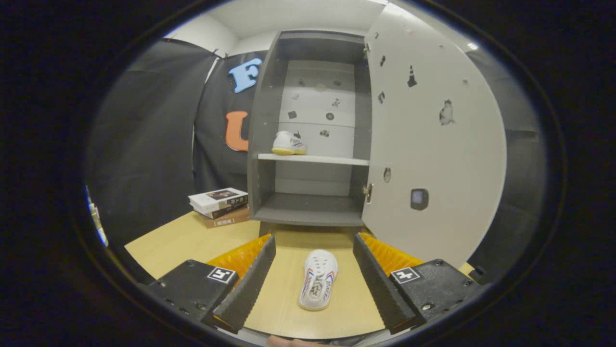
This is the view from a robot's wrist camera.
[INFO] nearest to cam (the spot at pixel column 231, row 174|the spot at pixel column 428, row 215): The spot at pixel column 428, row 215.
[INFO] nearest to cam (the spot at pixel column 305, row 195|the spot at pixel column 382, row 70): The spot at pixel column 382, row 70.
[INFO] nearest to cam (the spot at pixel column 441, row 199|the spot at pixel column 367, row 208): The spot at pixel column 441, row 199.
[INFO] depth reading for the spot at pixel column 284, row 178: 687 mm.
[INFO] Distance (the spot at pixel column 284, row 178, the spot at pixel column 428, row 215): 589 mm.
